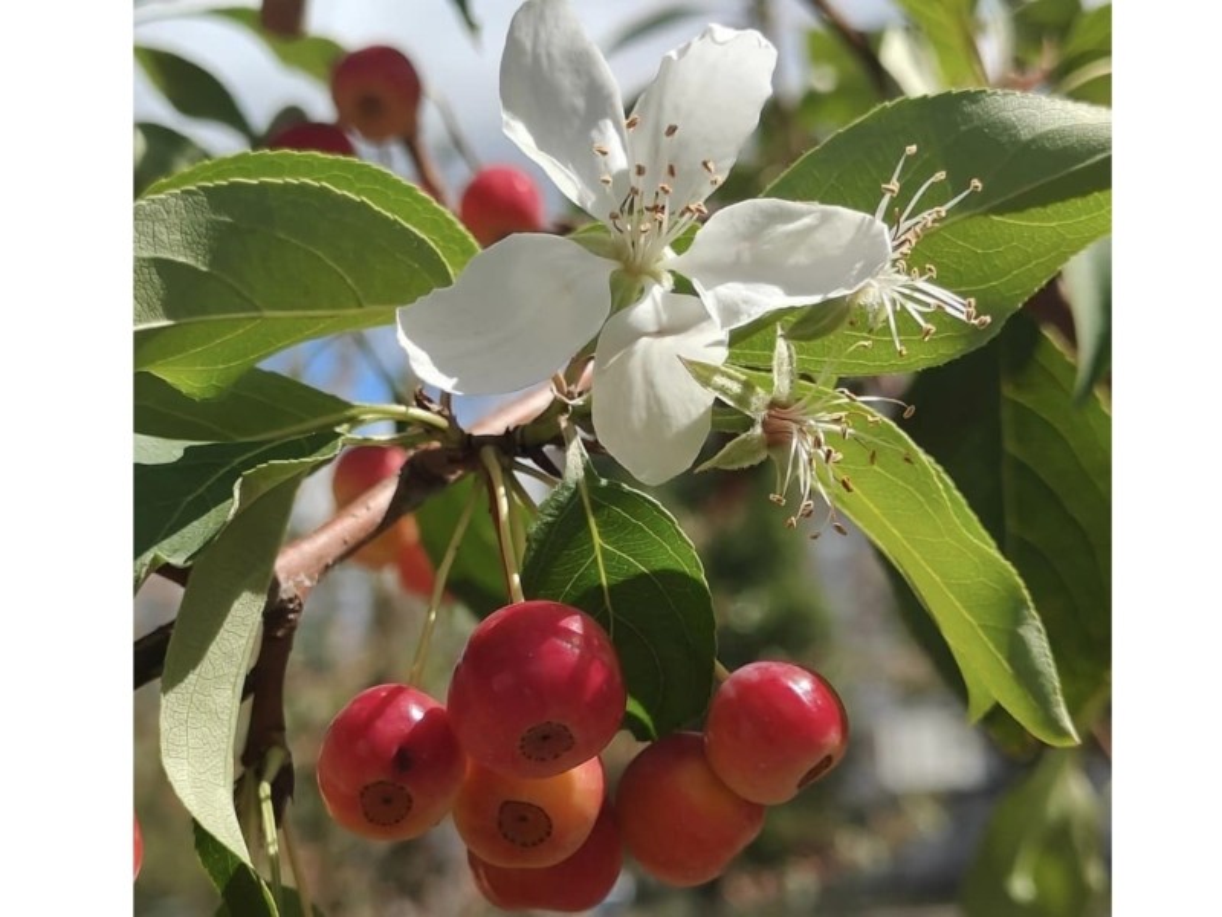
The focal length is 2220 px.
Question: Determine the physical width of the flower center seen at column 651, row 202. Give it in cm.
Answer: I'd put it at 0.9 cm.

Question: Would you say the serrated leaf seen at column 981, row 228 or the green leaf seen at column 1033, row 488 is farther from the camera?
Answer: The green leaf is the farther one.

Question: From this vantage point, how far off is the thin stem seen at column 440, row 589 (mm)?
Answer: Somewhere near 208 mm.

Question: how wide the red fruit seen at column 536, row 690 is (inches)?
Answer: 0.6 in or so.

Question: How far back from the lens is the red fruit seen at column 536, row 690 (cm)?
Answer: The red fruit seen at column 536, row 690 sits about 18.4 cm away.

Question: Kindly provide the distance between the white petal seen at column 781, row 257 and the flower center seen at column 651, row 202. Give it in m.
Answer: Best guess: 0.014 m.

